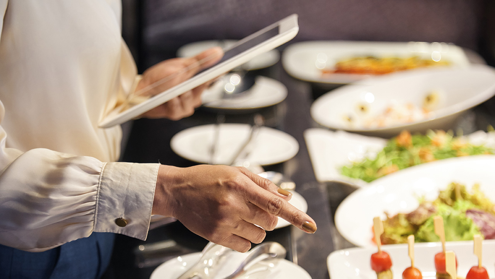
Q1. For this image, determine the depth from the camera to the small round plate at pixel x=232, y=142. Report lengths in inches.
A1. 34.4

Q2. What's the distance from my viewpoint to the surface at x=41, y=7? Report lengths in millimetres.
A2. 546

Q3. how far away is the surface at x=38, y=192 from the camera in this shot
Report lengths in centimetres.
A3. 49.6

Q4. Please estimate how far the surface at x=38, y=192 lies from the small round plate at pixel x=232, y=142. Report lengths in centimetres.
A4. 41.5

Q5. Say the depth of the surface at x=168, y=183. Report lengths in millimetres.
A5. 498

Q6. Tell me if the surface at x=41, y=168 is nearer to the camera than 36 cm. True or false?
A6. false

